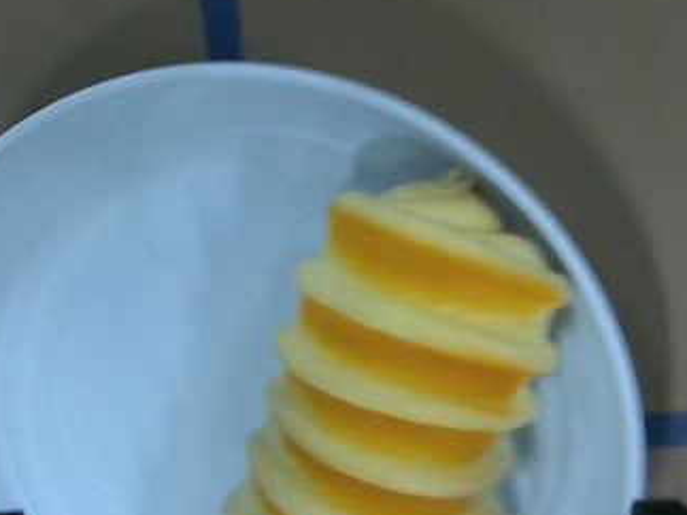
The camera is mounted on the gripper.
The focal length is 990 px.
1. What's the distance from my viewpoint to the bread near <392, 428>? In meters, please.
The depth is 0.228 meters.
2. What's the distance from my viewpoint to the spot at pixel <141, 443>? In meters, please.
The depth is 0.282 meters.
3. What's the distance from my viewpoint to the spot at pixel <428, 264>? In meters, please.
The depth is 0.221 meters.
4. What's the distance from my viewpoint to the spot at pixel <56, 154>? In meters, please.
The depth is 0.244 meters.
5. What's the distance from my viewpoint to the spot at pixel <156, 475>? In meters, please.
The depth is 0.284 meters.
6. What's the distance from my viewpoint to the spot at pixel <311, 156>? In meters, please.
The depth is 0.250 meters.
